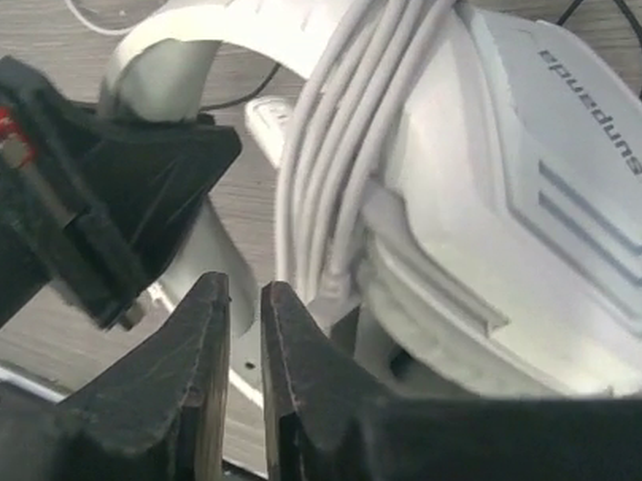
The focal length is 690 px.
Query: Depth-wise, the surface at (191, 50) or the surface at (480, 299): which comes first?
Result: The surface at (480, 299).
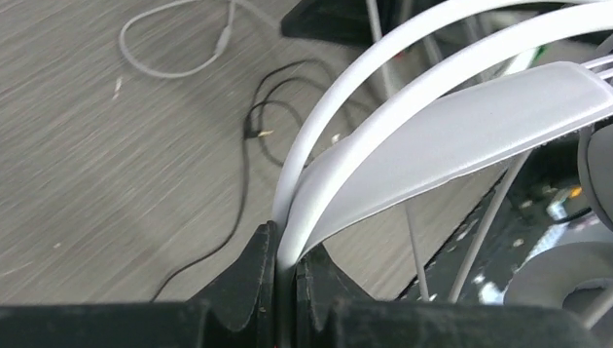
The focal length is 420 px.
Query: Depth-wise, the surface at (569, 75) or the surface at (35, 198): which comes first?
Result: The surface at (569, 75).
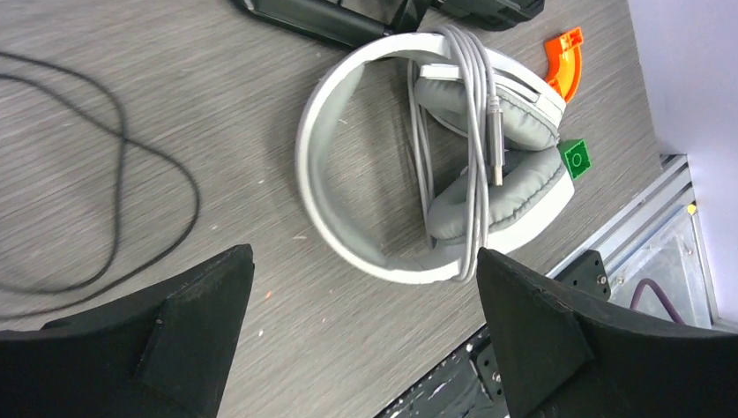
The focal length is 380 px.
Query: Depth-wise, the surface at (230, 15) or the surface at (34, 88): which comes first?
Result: The surface at (34, 88).
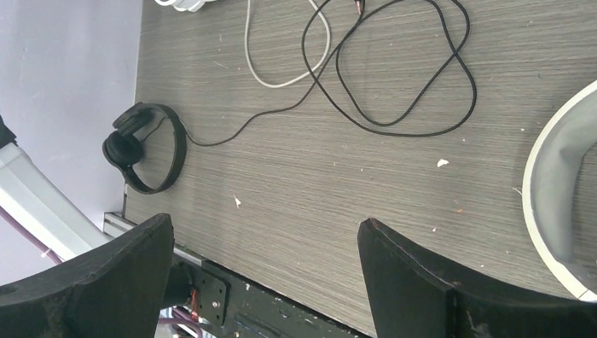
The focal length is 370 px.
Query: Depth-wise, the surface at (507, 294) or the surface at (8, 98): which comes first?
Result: The surface at (507, 294).
